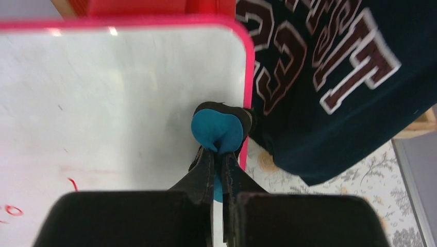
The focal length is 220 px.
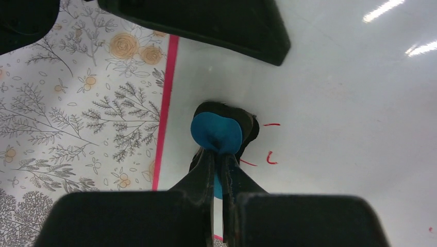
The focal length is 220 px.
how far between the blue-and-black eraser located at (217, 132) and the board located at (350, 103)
74 mm

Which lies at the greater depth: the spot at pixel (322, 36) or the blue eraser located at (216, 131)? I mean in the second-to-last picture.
The spot at pixel (322, 36)

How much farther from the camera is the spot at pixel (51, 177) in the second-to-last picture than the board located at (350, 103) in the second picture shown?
49 mm

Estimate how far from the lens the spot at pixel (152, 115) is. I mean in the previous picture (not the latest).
151 mm

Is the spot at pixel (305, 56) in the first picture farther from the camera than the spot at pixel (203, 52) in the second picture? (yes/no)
Yes

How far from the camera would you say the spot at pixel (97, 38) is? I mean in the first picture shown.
122 mm

